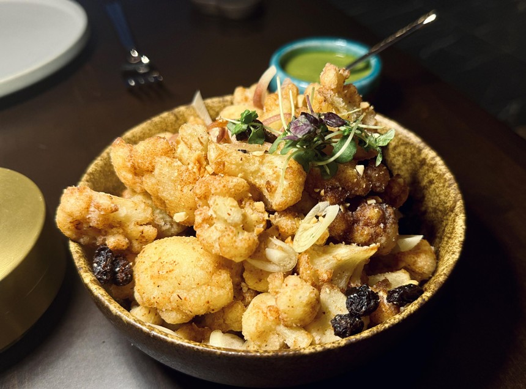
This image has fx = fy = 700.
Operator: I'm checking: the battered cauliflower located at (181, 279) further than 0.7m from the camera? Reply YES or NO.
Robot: NO
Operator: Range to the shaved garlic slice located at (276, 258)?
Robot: approximately 0.290m
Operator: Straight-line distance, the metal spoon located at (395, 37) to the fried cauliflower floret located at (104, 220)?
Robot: approximately 0.217m
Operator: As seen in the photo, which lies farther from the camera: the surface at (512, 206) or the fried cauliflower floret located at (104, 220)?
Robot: the surface at (512, 206)
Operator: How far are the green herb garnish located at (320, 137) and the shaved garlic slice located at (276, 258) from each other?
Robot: approximately 0.055m
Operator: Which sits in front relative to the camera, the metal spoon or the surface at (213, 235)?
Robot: the surface at (213, 235)
